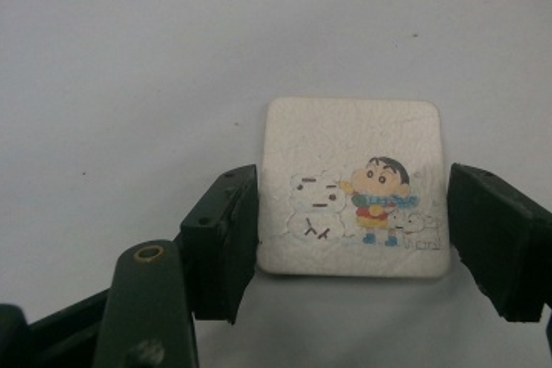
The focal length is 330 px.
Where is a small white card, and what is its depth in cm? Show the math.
Position in the image: (353, 220)
Edge pixels: (261, 184), (445, 190)
Span in pixels = √((445 - 261)² + (190 - 184)²) = 184 px
True span ≈ 5.1 cm
Depth = focal length · true span / span in pixels = 330 · 5.1 / 184 = 9.1 cm
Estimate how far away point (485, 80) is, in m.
0.12
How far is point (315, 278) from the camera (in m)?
0.10
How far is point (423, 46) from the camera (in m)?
0.12
